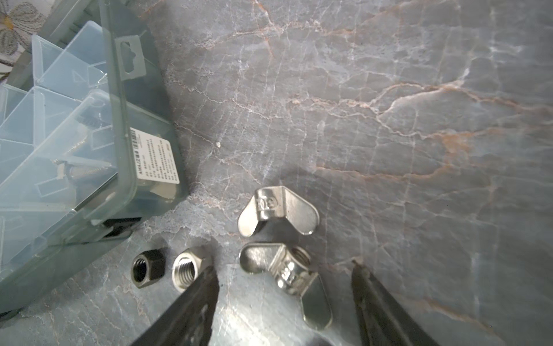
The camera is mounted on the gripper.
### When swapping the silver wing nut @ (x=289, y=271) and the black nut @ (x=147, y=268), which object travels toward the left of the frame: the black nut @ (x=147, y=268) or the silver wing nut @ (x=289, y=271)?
The silver wing nut.

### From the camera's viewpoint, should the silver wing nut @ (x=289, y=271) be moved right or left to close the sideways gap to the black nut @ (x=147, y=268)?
Left.

